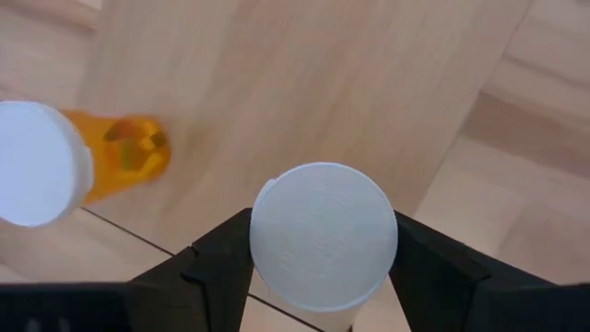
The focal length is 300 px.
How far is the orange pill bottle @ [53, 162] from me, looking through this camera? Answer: Approx. 10.3 cm.
